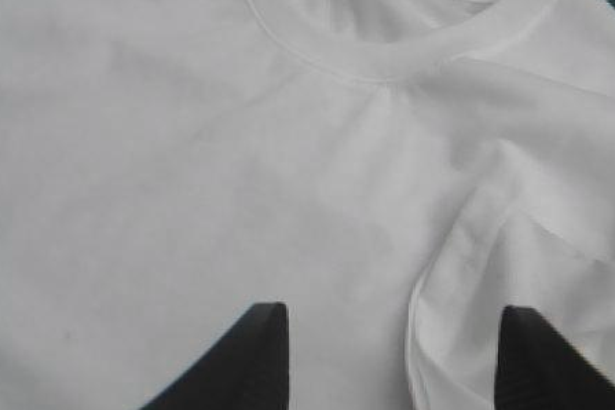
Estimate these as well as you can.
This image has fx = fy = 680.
The approach-axis offset between the TCP and the collar at [414, 57] is 240 mm.
Aligning the fingers with the collar at [414, 57], as seen in the wrist camera, takes a vertical move of 7 mm up.
Relative to my fingers, the collar at [414, 57] is on my right.
